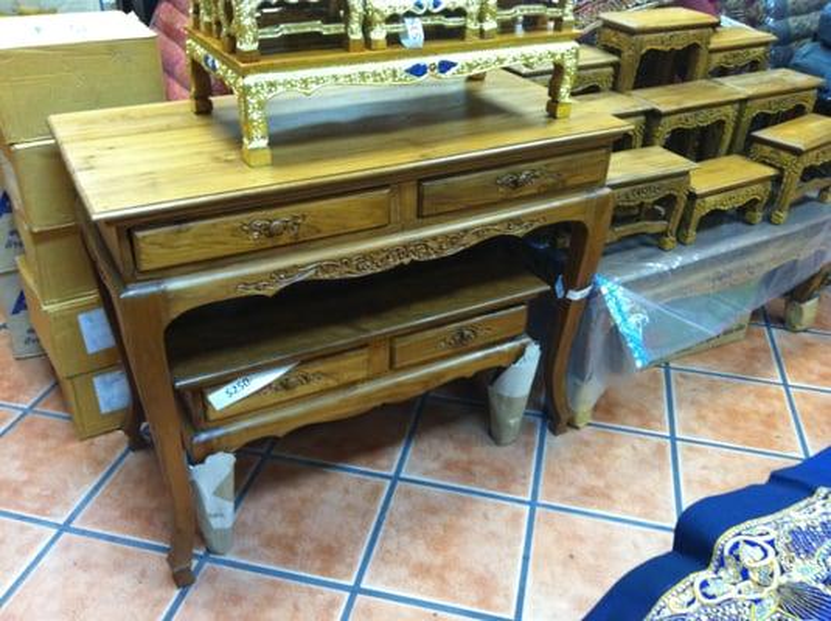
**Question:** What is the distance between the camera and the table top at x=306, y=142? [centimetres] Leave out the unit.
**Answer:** 225.0

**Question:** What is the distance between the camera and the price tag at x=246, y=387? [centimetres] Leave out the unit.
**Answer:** 231.4

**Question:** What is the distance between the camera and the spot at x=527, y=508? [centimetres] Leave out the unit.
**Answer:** 269.8

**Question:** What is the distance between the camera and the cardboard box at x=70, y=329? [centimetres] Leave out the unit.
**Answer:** 269.3

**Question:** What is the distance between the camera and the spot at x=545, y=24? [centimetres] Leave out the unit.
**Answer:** 237.1

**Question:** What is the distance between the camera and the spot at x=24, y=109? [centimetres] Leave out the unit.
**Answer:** 244.8

